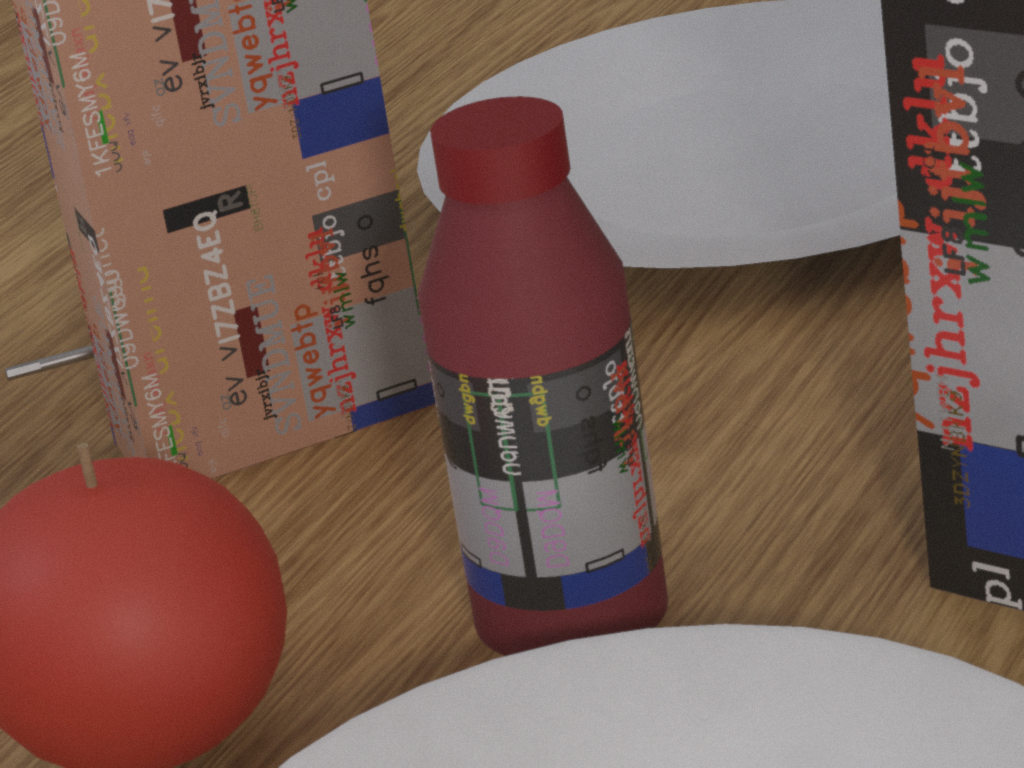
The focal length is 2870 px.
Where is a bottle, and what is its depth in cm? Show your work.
Pixel: (536, 388)
Opposite edges: (433, 388), (635, 355)
Apparent span = √((635 − 433)² + (388 − 355)²) = 205 px
Actual span ≈ 4.7 cm
Depth = focal length × actual span ÷ apparent span = 2870 × 4.7 ÷ 205 = 65.8 cm
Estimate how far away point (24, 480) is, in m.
0.80
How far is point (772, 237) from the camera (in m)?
0.84
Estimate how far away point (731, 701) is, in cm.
62.6
